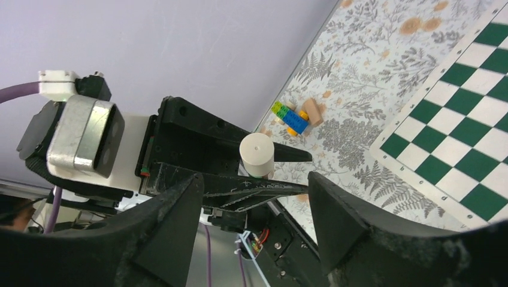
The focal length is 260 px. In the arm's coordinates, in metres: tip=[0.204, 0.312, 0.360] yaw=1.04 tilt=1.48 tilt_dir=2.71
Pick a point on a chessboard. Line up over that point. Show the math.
Chessboard: pixel (441, 144)
Where the gripper would land: (443, 252)
Offset right in the image: about 0.049 m
Offset up in the image: about 0.151 m
Image right, in the arm's axes = (cos(yaw), sin(yaw)) = (cos(1.04), sin(1.04)) = (0.506, 0.862)
Image up, in the arm's axes = (-sin(yaw), cos(yaw)) = (-0.862, 0.506)
Move = offset right * image right + offset up * image up = 0.049 * (0.506, 0.862) + 0.151 * (-0.862, 0.506) = (-0.105, 0.119) m
Target = tip + move = (0.204, 0.312) + (-0.105, 0.119) = (0.099, 0.431) m
Length of the move = sqrt((-0.105)^2 + 0.119^2) = 0.159 m
Lined up before the move (within 0.02 m)? 0.159 >= 0.02, so no
